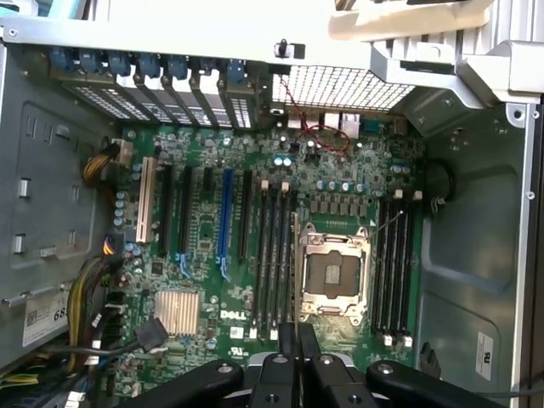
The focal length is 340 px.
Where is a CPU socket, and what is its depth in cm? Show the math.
Location: (335, 259)
Edges: (332, 314), (336, 234)
Size in the image = √((336 − 332)² + (314 − 234)²) = 80 px
Physical size ≈ 8.3 cm
Distance = focal length × physical size / size in the image = 340 × 8.3 / 80 = 35.3 cm
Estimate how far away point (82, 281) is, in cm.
26.4
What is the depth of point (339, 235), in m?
0.349
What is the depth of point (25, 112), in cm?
22.1
